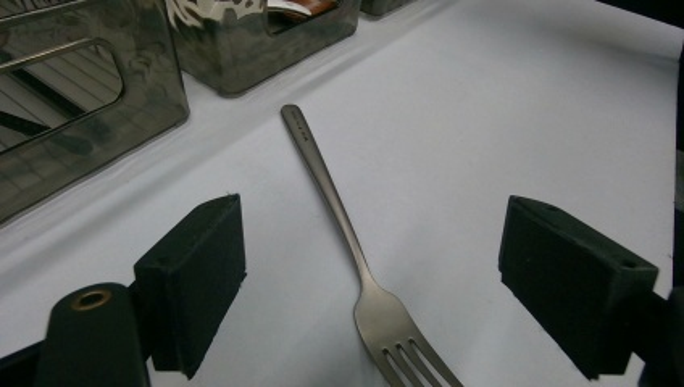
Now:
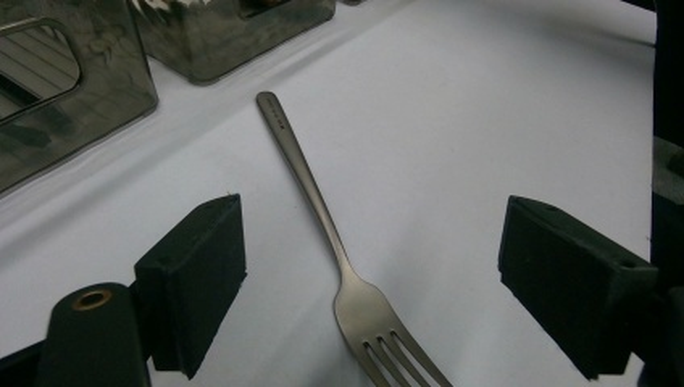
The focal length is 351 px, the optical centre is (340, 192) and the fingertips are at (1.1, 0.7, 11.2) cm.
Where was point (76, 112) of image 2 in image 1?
[116, 122]
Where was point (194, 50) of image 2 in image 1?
[223, 64]
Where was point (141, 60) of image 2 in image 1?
[175, 74]
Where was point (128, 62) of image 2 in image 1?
[164, 76]
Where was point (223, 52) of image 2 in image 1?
[250, 66]
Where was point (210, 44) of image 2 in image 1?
[239, 59]
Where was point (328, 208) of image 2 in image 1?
[350, 218]
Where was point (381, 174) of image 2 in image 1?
[401, 186]
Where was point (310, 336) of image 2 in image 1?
[326, 340]
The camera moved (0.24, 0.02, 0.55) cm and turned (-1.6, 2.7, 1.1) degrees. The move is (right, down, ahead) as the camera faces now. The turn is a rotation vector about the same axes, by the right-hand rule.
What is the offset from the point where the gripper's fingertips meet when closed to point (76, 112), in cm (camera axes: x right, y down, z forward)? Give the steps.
In image 1: (116, 122)
Lens distortion: small, but the parallax is too slight for a reliable depth
Depth by eye ≈ 15.7 cm
Right of the camera ≈ -12.0 cm
Down from the camera ≈ -3.6 cm
From the fingertips = (right, down, depth) - fingertips = (-12.0, -3.6, 15.7) - (1.1, 0.7, 11.2) = (-13.1, -4.3, 4.5) cm
Between the fingers? no
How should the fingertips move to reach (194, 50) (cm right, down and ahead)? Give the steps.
In image 1: (223, 64)
Lens distortion: small
With the camera's turn undone = (223, 64) rotated by (1.6, -2.7, -1.1) degrees = (200, 53)
Parallax in x = 200 - 194 = 6 px, too small to triangulate
Depth by eye ≈ 19.8 cm
Right of the camera = (x - centre x) · depth / focal length = (194 - 340) · 19.8 / 351 = -8.2 cm
Down from the camera = (y - centre y) · depth / focal length = (50 - 192) · 19.8 / 351 = -8.0 cm
From the fingertips = (right, down, depth) - fingertips = (-8.2, -8.0, 19.8) - (1.1, 0.7, 11.2) = (-9.3, -8.7, 8.6) cm
Between the fingers? no
